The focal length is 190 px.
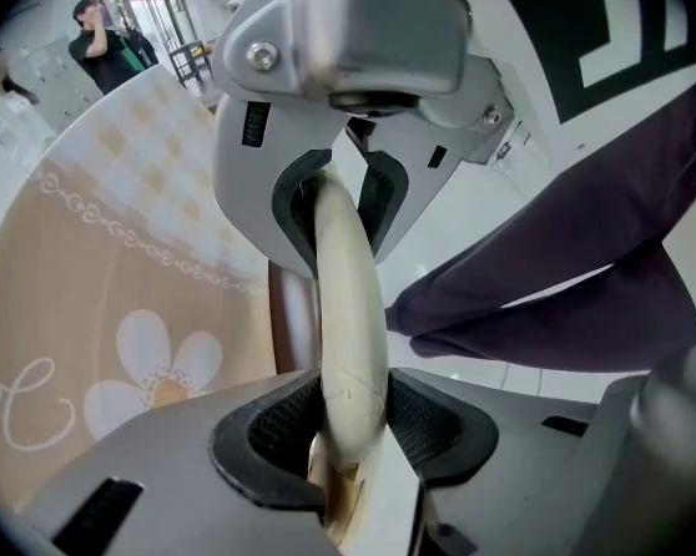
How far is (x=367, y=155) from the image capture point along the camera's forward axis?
70 mm

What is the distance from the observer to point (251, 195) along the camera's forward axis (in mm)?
65

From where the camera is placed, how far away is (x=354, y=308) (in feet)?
0.271

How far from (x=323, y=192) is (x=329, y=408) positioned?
112 millimetres

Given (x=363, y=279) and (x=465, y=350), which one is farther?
(x=465, y=350)

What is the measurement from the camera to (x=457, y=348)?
526 millimetres

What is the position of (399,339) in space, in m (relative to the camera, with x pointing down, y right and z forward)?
(0.248, 0.207, 0.720)

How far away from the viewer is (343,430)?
0.223ft

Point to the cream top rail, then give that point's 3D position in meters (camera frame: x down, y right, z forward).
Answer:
[351,323], at (0.020, 0.001, 0.080)

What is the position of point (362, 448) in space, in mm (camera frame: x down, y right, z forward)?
(75, 6, 66)

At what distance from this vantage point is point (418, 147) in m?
0.066

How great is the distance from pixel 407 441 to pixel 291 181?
4.79 inches

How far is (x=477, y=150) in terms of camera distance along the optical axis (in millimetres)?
66

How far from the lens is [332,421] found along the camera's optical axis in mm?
71

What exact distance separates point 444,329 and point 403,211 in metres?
0.573

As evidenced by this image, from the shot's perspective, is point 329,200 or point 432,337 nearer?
point 329,200

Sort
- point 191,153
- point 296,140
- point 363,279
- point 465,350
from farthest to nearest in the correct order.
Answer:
point 465,350 > point 191,153 > point 363,279 > point 296,140

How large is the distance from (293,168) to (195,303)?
9.63 inches
